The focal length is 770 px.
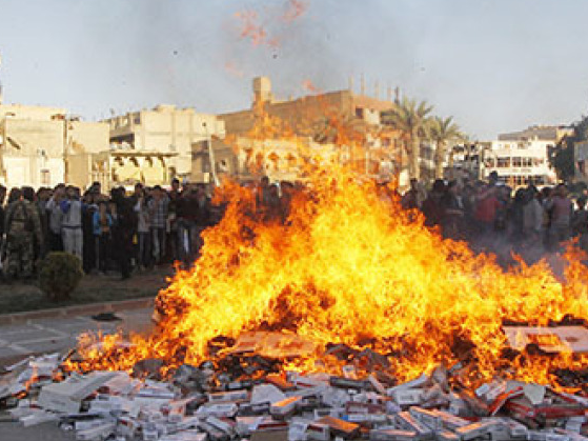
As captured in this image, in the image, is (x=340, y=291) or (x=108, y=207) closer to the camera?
(x=340, y=291)

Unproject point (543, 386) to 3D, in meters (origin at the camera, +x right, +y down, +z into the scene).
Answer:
(1.93, 1.29, 6.05)

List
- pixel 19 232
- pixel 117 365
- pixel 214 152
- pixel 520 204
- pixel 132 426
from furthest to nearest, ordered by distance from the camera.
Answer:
1. pixel 214 152
2. pixel 520 204
3. pixel 19 232
4. pixel 117 365
5. pixel 132 426

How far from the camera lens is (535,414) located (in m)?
5.63

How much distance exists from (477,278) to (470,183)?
9.92 meters

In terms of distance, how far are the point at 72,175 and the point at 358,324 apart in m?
54.5

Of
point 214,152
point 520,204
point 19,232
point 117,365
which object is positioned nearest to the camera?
point 117,365

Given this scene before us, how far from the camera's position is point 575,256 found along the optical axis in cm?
1427

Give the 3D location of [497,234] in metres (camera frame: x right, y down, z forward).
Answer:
(4.38, 0.31, 16.98)

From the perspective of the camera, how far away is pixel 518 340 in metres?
6.70

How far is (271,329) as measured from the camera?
25.3 ft

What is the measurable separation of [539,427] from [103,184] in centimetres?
5420

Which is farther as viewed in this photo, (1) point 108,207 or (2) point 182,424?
(1) point 108,207

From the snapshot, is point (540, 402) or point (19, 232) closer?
point (540, 402)

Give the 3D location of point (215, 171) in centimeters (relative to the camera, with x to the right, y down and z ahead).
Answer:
(-558, -346, 5444)

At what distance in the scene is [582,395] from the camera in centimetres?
618

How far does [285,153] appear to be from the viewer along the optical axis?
41.9 feet

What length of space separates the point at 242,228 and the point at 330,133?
122 inches

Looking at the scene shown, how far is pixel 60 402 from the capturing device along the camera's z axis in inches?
240

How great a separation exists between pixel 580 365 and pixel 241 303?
3277mm

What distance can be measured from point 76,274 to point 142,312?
1143mm

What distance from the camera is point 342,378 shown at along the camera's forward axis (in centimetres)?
654

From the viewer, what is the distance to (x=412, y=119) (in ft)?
219
